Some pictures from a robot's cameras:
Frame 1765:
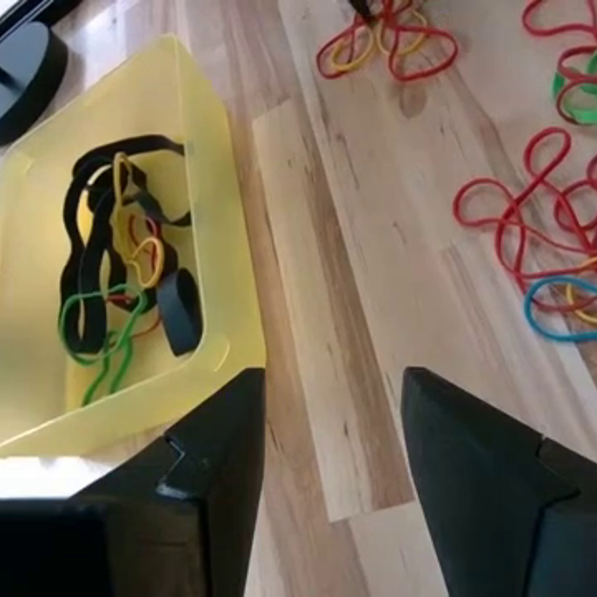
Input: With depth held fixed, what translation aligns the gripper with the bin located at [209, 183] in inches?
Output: 2.5 inches left / 0.5 inches up
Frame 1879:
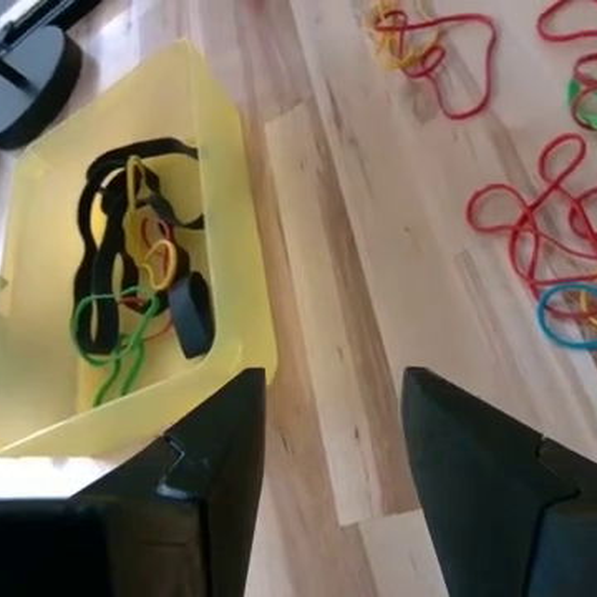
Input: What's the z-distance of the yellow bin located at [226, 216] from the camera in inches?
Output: approximately 12.2 inches
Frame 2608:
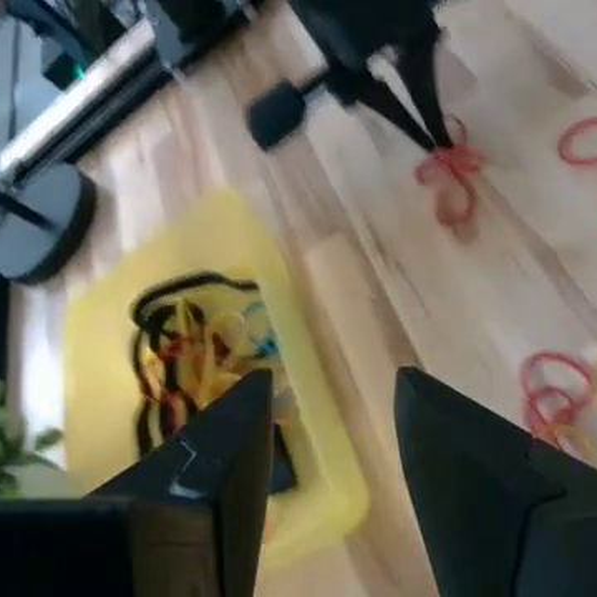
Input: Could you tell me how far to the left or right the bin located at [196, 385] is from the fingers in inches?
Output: 3.3 inches left
